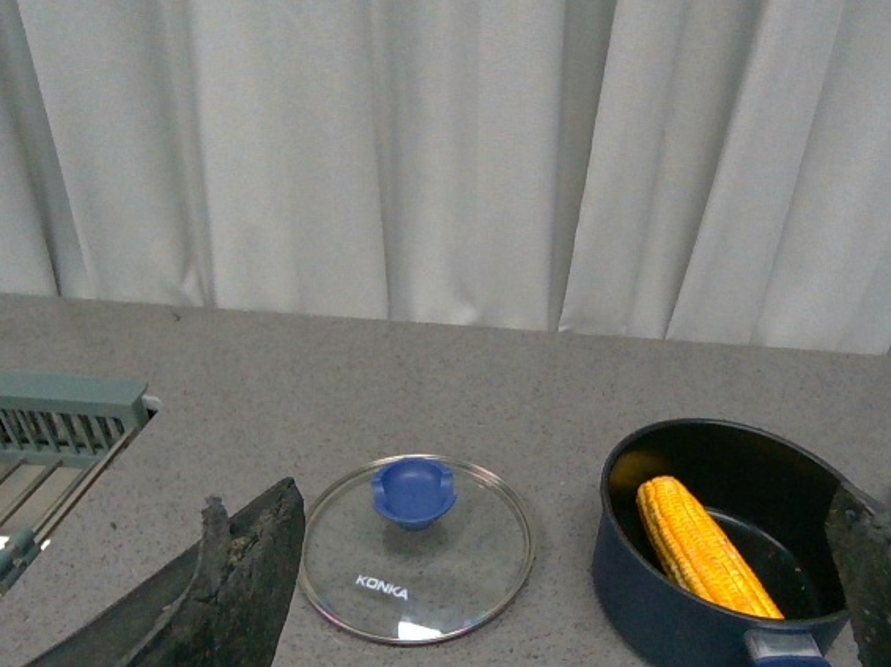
### I need the offset from my fingertips to the lid at (417, 551) along my own left/right, up/down and forward/back axes. Give it in centimetres. No need to be exact. Spell it out.
left by seven centimetres, down by twenty-five centimetres and forward by twenty-five centimetres

